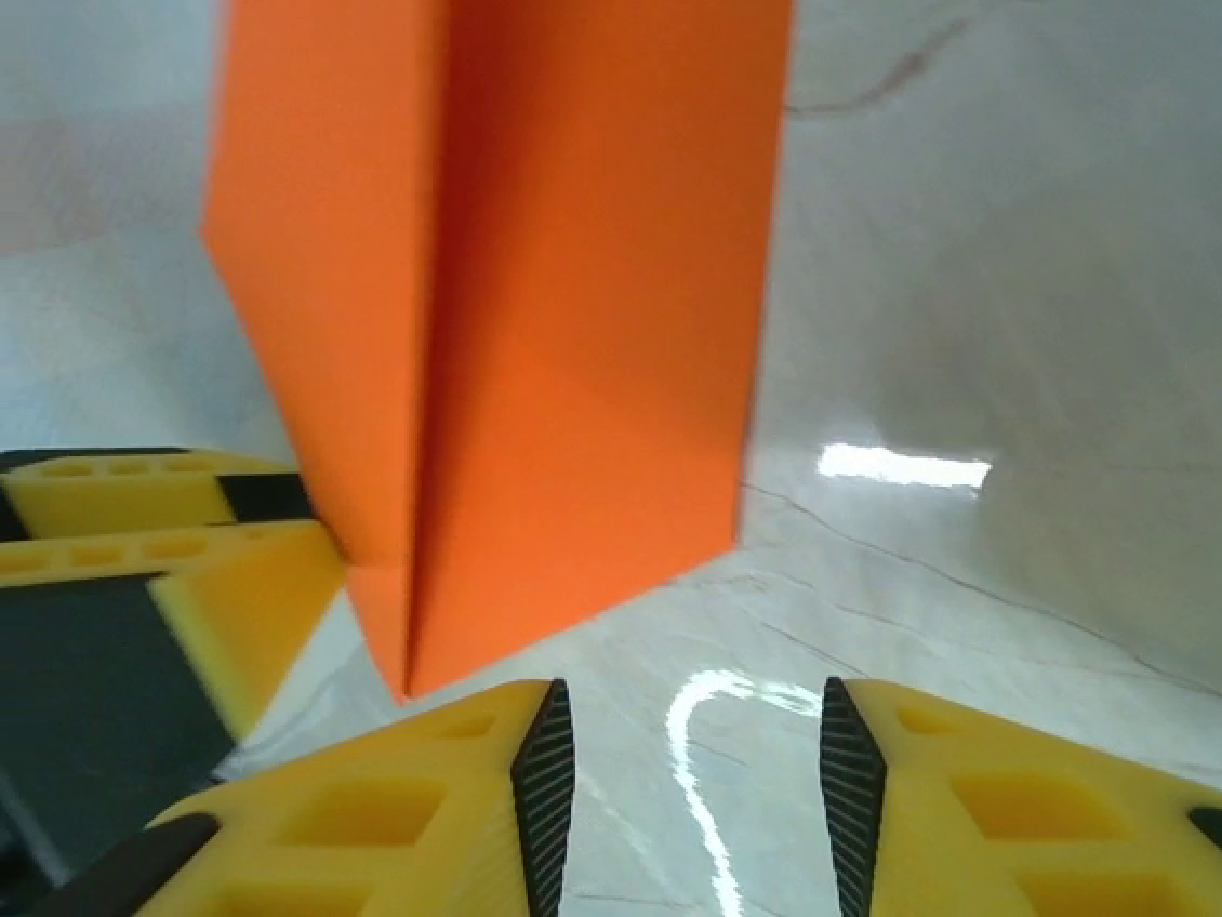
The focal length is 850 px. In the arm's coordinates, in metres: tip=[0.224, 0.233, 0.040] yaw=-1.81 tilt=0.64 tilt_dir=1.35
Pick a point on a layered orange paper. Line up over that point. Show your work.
Layered orange paper: pixel (498, 126)
Spot straight below the gripper: (834, 571)
Gap right in the image ≈ -0.053 m
Gap up in the image ≈ 0.055 m
Image right, in the arm's axes = (cos(yaw), sin(yaw)) = (cos(-1.81), sin(-1.81)) = (-0.237, -0.972)
Image up, in the arm's axes = (-sin(yaw), cos(yaw)) = (0.972, -0.237)
Move = gap right × image right + gap up × image up = -0.053 × (-0.237, -0.972) + 0.055 × (0.972, -0.237) = (0.066, 0.038) m
Goal = tip + move = (0.224, 0.233) + (0.066, 0.038) = (0.290, 0.271) m
Length of the move = √(0.066² + 0.038²) = 0.076 m
Lined up already (within 0.02 m)? 0.076 ≥ 0.02, so no
